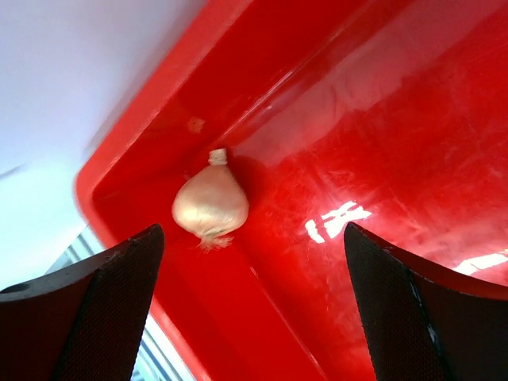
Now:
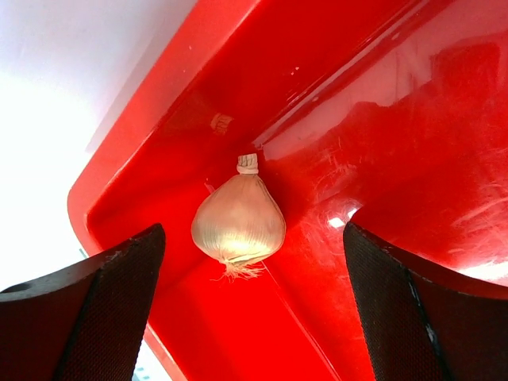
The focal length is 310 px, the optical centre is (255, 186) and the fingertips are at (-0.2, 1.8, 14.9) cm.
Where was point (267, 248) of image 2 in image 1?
[233, 224]
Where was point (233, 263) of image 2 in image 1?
[206, 236]
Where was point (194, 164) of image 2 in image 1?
[173, 158]
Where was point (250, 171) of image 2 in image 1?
[220, 162]
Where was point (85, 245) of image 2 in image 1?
[88, 221]
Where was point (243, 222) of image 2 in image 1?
[214, 202]
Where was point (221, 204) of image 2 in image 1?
[197, 189]
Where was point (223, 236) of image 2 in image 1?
[198, 215]
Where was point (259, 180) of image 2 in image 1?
[227, 170]
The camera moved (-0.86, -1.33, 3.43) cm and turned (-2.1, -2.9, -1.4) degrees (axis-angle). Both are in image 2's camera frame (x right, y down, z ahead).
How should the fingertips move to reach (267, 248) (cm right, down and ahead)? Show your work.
In image 1: (233, 224)
Lens distortion: small
Corrected for the turn = (233, 224) rotated by (2.1, 2.9, 1.4) degrees = (248, 212)
Disparity in y = 212 - 248 = -36 px
Pixels from centre = 212 - 186 = 26 px
Depth = (focal length * move down - pixels from centre * move ahead) / disparity = (310 * (-1.33) - 26 * 3.43) / (-36) = (-412.3 - 89.18) / (-36) = -501.48 / (-36) = 13.9 cm
Right of the camera = (x - centre x) * depth / focal length = (267 - 255) * 13.9 / 310 = 0.5 cm
Down from the camera = (y - centre y) * depth / focal length = (248 - 186) * 13.9 / 310 = 2.8 cm
Offset = (right, down, depth) - fingertips = (0.5, 2.8, 13.9) - (-0.2, 1.8, 14.9) = (0.7, 1.0, -1.0) cm
Between the fingers? yes
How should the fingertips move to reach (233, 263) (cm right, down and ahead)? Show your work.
In image 1: (206, 236)
Lens distortion: small
Corrected for the turn = (206, 236) rotated by (2.1, 2.9, 1.4) degrees = (221, 223)
Disparity in y = 223 - 263 = -40 px
Pixels from centre = 223 - 186 = 37 px
Depth = (focal length * move down - pixels from centre * move ahead) / disparity = (310 * (-1.33) - 37 * 3.43) / (-40) = (-412.3 - 126.91) / (-40) = -539.21 / (-40) = 13.5 cm
Right of the camera = (x - centre x) * depth / focal length = (233 - 255) * 13.5 / 310 = -1.0 cm
Down from the camera = (y - centre y) * depth / focal length = (263 - 186) * 13.5 / 310 = 3.4 cm
Offset = (right, down, depth) - fingertips = (-1.0, 3.4, 13.5) - (-0.2, 1.8, 14.9) = (-0.8, 1.6, -1.4) cm
Between the fingers? yes
